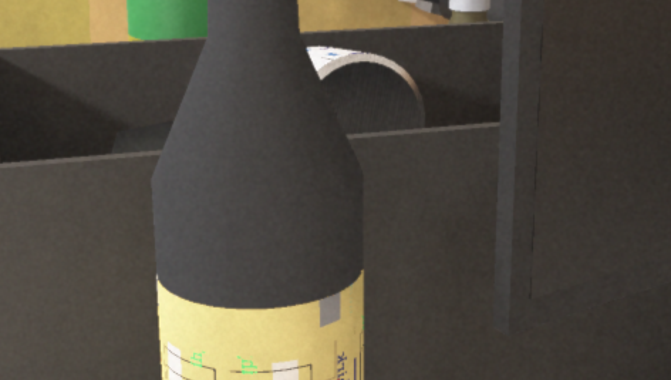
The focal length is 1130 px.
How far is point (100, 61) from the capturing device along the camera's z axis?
725 mm

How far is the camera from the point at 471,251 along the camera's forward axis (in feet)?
1.798

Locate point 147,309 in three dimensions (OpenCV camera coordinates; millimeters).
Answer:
(-84, 53, 512)

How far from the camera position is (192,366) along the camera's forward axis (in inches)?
15.82

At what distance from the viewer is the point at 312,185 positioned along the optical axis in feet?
1.253

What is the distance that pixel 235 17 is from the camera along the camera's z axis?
37.8 cm

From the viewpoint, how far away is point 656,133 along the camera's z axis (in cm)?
39.3

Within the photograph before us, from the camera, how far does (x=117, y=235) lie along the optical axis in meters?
0.497

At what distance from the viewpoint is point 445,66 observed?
2.590 ft

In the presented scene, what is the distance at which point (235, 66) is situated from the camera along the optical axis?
380 mm
